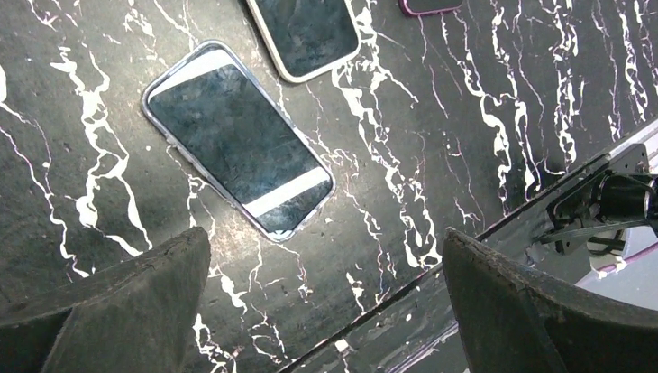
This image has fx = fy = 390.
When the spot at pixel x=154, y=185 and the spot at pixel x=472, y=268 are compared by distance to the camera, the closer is the spot at pixel x=472, y=268.
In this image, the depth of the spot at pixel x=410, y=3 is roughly 0.35 metres.
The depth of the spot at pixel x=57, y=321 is 0.07 metres.
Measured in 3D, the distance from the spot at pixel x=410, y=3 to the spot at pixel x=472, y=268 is 0.30 metres.
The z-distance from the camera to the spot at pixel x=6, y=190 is 0.24 metres.
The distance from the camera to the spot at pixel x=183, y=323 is 0.12 metres.
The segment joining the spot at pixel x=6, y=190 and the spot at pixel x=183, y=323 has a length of 0.20 metres.
